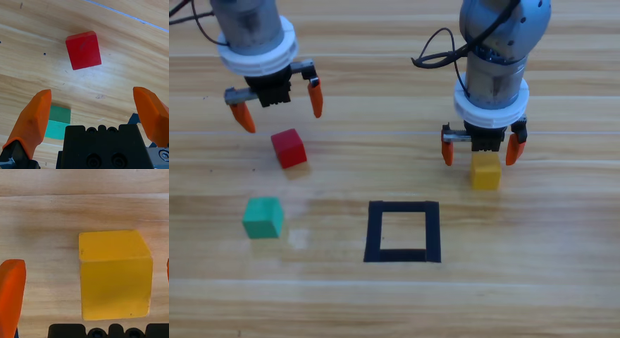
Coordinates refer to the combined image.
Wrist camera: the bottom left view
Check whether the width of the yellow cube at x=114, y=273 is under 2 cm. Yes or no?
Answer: No
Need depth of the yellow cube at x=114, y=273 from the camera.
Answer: Around 13.2 cm
